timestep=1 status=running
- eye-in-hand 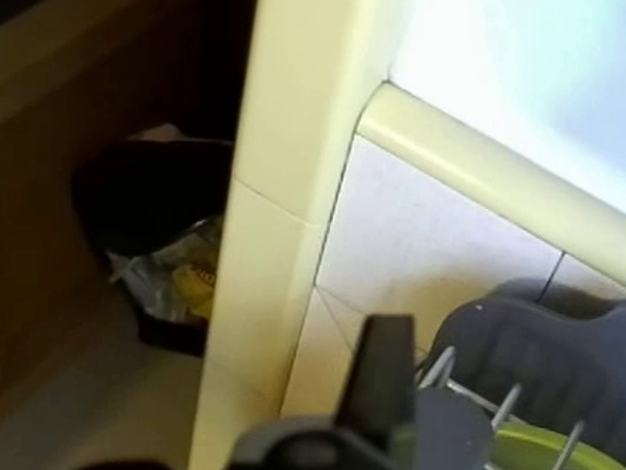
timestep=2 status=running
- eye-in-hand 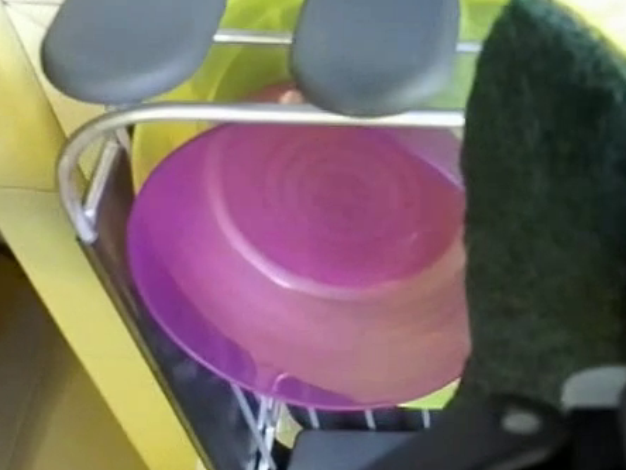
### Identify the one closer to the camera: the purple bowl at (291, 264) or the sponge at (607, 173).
sponge

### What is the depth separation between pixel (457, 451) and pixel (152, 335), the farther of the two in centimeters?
27.4

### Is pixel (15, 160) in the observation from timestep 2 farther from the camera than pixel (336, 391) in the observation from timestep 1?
No.

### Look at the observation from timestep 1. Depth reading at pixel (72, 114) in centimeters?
128.2

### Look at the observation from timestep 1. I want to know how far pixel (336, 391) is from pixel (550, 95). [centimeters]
22.7

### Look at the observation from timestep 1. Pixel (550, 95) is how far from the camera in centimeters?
45.3

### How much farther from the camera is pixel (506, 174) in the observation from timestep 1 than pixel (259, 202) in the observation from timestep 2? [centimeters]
7.6

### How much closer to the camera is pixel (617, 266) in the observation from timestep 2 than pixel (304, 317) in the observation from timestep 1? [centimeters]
41.4

